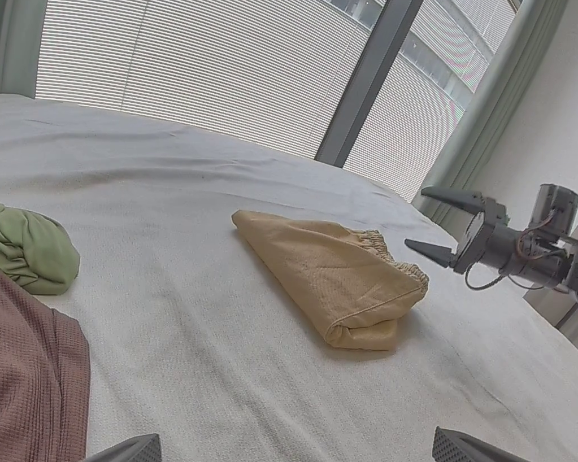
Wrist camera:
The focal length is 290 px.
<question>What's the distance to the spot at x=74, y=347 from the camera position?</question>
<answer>About 7.3 in from the camera.</answer>
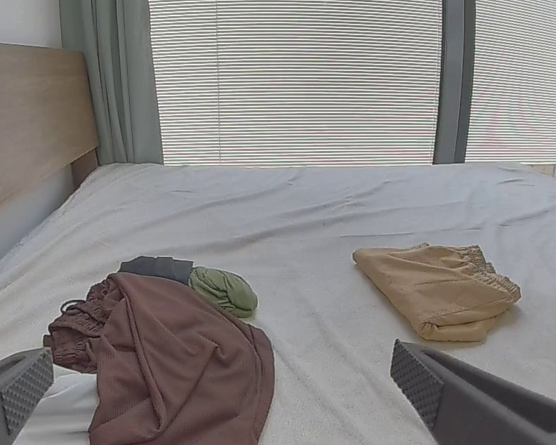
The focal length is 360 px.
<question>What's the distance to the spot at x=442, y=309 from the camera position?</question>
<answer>About 22.9 in from the camera.</answer>
